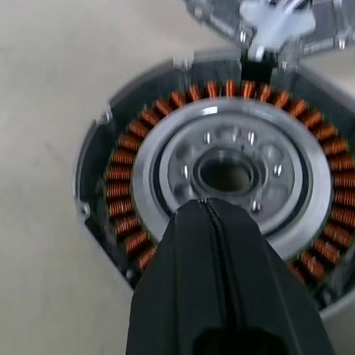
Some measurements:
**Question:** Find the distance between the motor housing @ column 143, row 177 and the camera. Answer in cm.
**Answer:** That's 12.3 centimetres.

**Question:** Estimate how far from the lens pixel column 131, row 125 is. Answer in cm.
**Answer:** Maybe 13.5 centimetres.

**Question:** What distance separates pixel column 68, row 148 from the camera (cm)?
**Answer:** 16.0 centimetres from the camera.

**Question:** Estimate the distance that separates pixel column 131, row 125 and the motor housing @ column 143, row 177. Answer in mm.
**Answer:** 22 millimetres

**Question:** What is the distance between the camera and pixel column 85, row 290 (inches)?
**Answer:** It's about 5.2 inches away.

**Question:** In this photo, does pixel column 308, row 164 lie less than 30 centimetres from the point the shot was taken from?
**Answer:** yes

